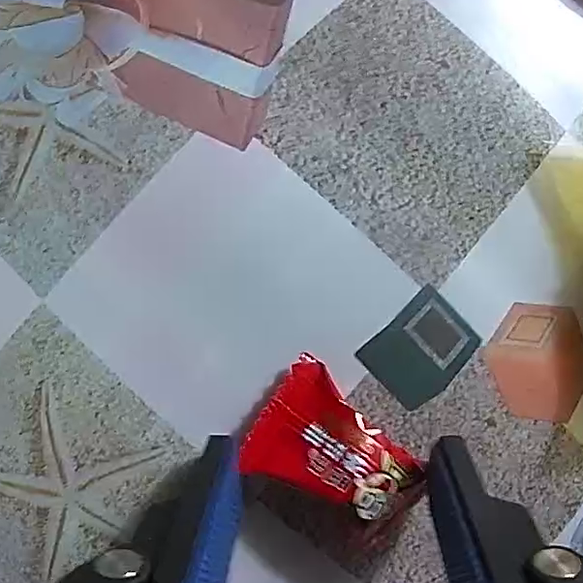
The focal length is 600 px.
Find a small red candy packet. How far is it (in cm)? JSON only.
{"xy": [333, 456], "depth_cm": 12.1}
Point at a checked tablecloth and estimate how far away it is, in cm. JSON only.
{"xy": [156, 294], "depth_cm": 12.7}
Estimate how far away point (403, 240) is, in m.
0.136
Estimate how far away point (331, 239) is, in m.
0.134
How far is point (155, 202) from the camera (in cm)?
12.9
